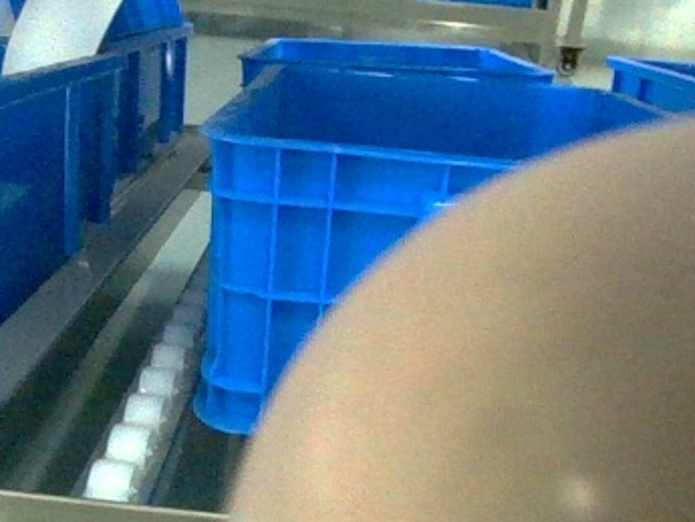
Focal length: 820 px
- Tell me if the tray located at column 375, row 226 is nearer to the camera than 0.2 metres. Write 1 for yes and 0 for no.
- 0
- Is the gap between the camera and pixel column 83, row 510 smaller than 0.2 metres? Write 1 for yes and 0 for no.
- 0
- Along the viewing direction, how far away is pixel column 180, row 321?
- 0.650 metres
